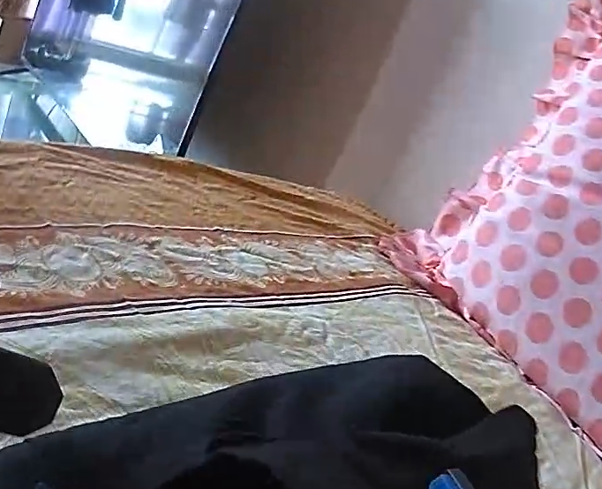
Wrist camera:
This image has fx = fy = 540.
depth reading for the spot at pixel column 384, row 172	32.9 inches.
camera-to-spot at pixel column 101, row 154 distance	20.7 inches.
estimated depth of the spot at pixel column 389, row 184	32.5 inches.
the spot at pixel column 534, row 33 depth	26.0 inches.
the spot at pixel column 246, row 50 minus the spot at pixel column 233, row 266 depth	26.0 inches.
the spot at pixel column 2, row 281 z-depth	11.2 inches.
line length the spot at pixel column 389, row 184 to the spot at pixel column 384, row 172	1.0 inches.
